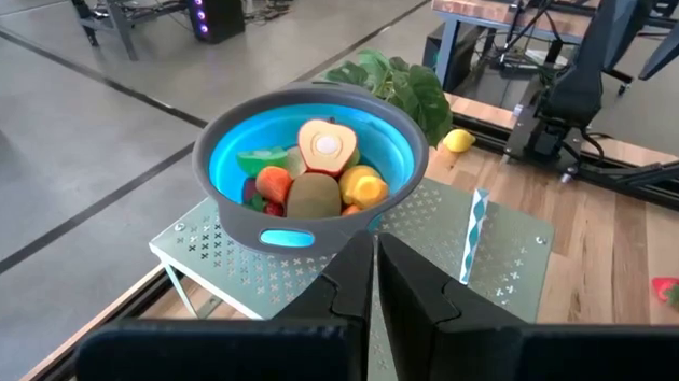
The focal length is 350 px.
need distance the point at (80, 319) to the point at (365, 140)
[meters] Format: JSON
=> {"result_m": 1.457}
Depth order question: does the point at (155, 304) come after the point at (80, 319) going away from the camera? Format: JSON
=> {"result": false}
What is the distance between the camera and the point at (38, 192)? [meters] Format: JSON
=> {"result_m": 1.805}
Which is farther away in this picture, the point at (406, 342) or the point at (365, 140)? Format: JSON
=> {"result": "point at (365, 140)"}
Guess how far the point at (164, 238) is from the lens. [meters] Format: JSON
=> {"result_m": 0.321}
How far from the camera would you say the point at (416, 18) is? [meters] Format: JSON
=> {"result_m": 3.986}
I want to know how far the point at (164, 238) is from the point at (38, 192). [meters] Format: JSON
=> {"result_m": 2.047}
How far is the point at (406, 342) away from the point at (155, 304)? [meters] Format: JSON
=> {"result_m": 0.451}
